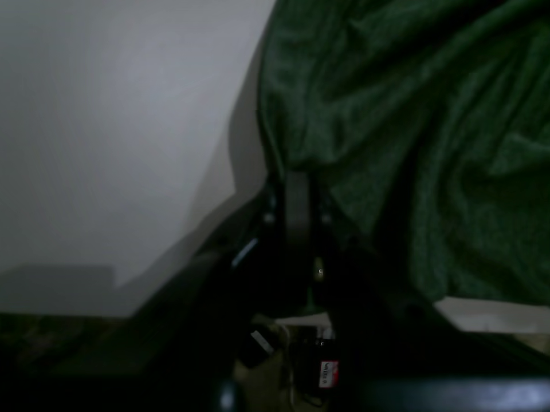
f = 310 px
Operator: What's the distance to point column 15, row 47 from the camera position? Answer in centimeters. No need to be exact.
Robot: 11
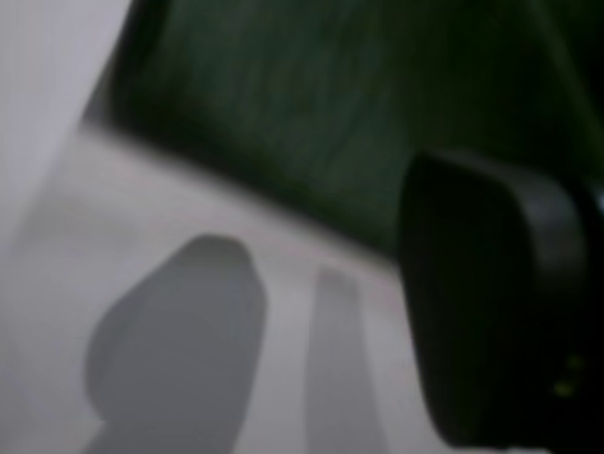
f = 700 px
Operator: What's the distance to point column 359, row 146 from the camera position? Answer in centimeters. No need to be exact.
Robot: 15
